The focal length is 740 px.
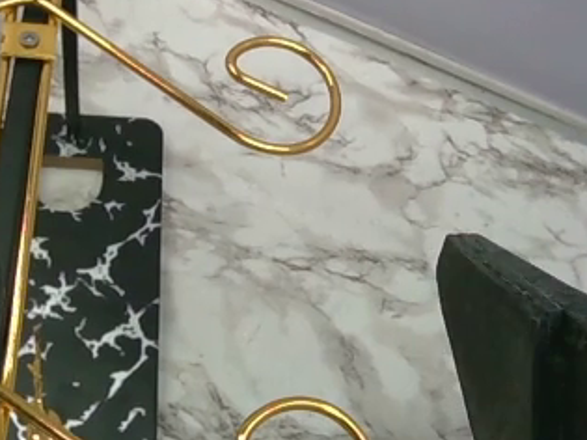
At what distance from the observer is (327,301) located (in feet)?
1.85

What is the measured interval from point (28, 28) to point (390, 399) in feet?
1.25

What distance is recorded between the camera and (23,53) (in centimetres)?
26.4

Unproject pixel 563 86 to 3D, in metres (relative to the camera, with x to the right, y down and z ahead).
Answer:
(0.254, -0.126, 0.696)

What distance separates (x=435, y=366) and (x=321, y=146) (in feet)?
0.65

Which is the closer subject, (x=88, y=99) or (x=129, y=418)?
(x=129, y=418)

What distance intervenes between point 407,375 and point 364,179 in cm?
16.3

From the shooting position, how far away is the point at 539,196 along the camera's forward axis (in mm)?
656

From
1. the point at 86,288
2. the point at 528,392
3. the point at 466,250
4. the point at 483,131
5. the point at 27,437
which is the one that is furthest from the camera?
the point at 483,131

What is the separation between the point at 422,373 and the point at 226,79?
290mm

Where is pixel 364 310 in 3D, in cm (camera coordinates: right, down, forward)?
(5.3, 6.7, 56.9)

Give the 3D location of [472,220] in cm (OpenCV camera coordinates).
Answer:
(15.0, 0.0, 62.8)

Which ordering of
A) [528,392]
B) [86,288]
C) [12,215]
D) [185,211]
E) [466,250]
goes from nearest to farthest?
[528,392], [466,250], [12,215], [86,288], [185,211]

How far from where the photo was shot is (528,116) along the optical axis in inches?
27.35

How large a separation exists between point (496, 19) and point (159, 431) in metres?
0.45

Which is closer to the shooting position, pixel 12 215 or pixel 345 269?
pixel 12 215

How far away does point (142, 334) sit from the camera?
50.1cm

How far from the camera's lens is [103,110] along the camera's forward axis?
0.59 meters

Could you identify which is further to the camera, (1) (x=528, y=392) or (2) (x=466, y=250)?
(2) (x=466, y=250)

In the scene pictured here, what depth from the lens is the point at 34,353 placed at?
477 millimetres

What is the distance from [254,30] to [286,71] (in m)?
0.05

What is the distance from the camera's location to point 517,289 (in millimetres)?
112

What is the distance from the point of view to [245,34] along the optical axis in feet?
2.16
